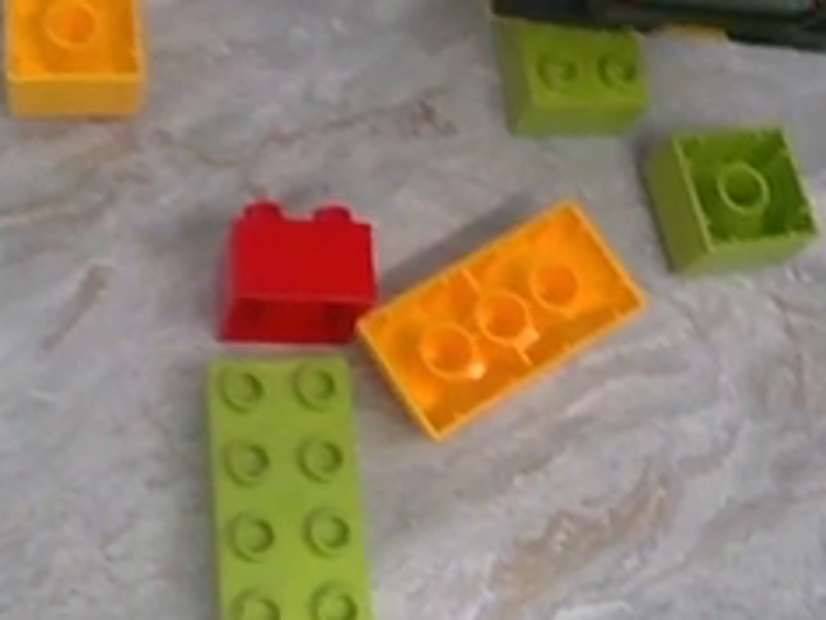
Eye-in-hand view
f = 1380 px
### left or right: which way does the small red brick at column 299, row 267 go to reach the small lime square?
Right

### Would a person carrying the tilted orange brick at column 498, row 313 over to the small lime square have to move it toward the right or the left side of the photo?
Right

### Which direction, right or left, gets the tilted orange brick at column 498, row 313 over to the long lime brick at column 295, row 506?
Left

